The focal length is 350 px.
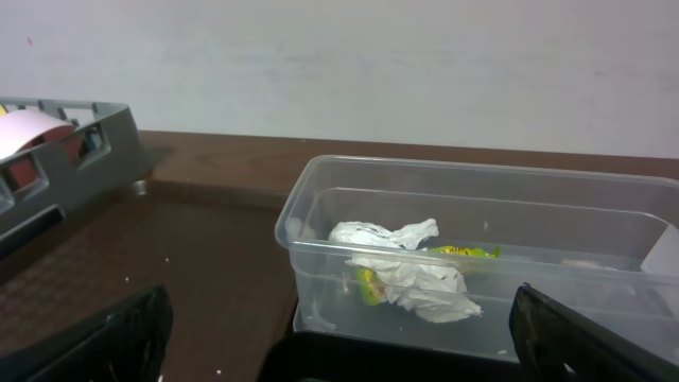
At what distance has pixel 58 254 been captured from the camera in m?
0.360

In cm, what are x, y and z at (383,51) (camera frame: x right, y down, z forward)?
(7.3, -21.4, 53.3)

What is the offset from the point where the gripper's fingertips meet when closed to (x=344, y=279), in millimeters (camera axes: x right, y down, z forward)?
(6, 26, 137)

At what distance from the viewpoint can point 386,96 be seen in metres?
0.568

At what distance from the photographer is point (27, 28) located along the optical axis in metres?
0.611

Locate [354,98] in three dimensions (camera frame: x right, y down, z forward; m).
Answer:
(0.031, -0.153, 0.577)

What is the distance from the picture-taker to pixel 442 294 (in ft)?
0.740

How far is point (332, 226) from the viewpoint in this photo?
1.157ft

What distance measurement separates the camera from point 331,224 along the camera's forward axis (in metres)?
0.351

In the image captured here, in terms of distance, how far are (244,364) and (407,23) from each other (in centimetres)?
48.5

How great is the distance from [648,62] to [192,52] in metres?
0.695

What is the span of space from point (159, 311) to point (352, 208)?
0.263 meters

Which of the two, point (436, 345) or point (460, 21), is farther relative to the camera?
point (460, 21)

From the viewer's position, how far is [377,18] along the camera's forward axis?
0.511 m

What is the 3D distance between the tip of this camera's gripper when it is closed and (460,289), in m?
0.151

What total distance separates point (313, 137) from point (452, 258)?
1.492 ft

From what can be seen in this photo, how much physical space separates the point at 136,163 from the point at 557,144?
660mm

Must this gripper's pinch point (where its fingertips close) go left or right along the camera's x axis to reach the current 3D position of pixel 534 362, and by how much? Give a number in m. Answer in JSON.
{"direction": "right", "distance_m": 0.049}

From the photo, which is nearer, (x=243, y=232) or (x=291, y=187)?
(x=243, y=232)

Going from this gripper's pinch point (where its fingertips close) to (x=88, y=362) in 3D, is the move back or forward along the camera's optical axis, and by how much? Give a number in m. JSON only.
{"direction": "back", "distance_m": 0.029}

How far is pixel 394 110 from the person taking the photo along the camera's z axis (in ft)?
1.897

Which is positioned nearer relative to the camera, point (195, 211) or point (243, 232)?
point (243, 232)

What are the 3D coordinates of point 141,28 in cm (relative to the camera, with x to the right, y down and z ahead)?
(-32.8, -27.2, 57.5)

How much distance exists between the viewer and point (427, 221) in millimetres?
337

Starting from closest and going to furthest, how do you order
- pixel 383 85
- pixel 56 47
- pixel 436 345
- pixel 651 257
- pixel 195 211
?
pixel 436 345 < pixel 651 257 < pixel 195 211 < pixel 383 85 < pixel 56 47

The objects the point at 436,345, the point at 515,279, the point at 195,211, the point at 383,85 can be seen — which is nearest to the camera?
the point at 515,279
